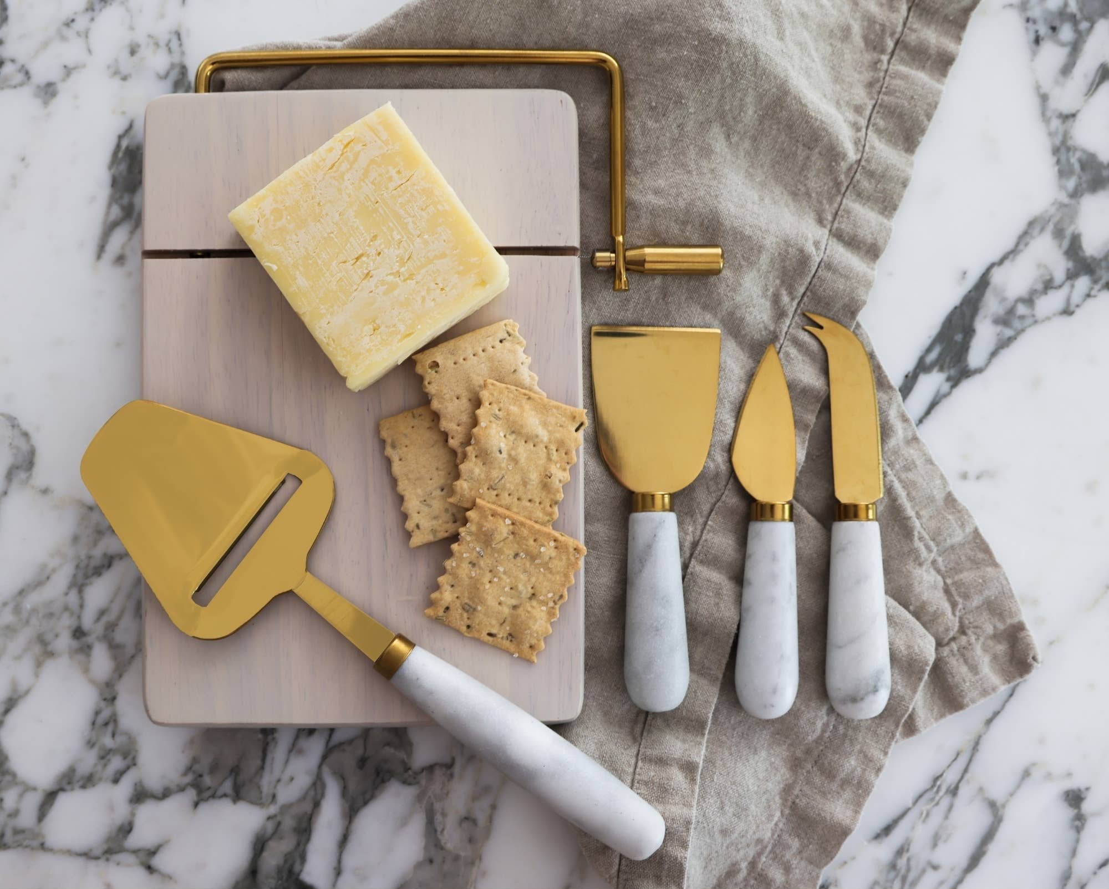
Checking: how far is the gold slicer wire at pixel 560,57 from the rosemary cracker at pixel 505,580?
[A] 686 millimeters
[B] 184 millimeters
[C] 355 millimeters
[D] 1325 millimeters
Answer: B
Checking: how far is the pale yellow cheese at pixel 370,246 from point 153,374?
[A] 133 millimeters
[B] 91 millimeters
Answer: B
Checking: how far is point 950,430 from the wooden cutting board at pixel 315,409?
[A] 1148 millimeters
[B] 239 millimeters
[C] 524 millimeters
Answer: B
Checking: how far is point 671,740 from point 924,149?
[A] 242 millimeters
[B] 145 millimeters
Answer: A
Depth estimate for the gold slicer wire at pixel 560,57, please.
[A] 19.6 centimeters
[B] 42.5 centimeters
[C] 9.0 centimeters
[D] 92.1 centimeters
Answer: B
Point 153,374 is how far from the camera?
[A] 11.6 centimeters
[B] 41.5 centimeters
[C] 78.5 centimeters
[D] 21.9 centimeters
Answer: B
